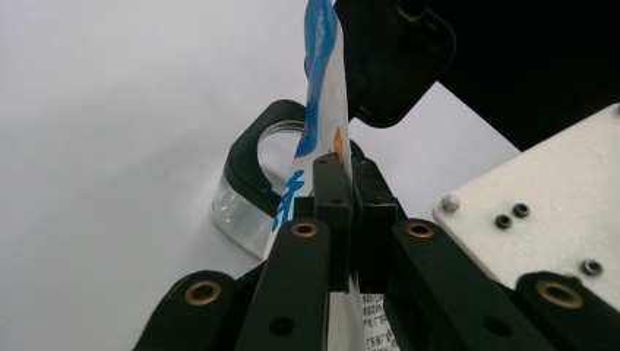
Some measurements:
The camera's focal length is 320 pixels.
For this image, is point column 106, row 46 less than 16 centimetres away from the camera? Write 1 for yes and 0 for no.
0
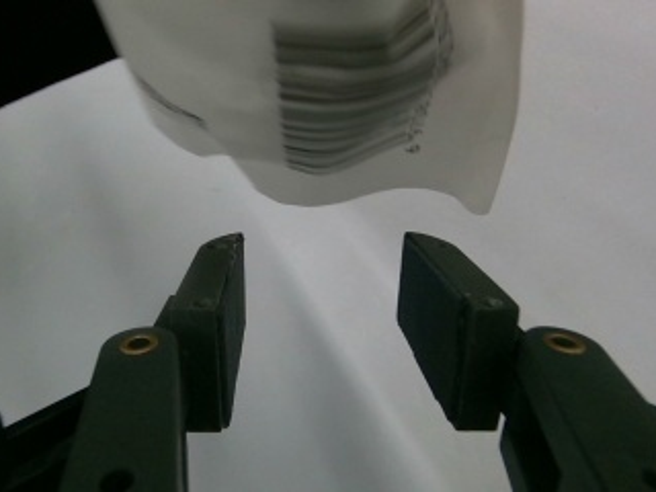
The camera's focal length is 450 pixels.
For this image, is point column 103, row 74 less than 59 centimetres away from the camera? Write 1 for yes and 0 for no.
1
